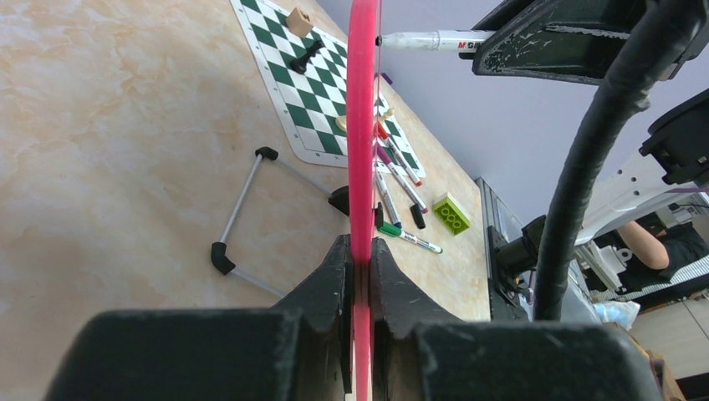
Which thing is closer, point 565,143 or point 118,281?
point 118,281

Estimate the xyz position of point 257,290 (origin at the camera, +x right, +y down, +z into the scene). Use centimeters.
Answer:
(-8.1, 7.1, 28.6)

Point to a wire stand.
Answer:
[237,206]

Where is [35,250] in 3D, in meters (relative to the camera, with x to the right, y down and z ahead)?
(-0.180, 0.027, 0.197)

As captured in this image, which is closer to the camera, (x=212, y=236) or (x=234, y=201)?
(x=212, y=236)

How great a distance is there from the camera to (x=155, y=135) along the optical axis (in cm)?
29.4

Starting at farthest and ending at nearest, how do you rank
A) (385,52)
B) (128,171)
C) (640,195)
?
(385,52), (640,195), (128,171)

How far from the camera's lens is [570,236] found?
0.091m

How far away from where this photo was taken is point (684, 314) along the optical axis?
9.466ft

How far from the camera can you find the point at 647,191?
1.553 feet

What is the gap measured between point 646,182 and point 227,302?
1.736 ft

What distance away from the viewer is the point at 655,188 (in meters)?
0.466

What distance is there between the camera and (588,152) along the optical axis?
81 mm

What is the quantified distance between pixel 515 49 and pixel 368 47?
0.124 m

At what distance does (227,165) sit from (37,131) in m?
0.135

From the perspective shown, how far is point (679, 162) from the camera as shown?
0.432 meters

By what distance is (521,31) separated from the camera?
0.171 meters

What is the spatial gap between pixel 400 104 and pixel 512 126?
29.4 centimetres
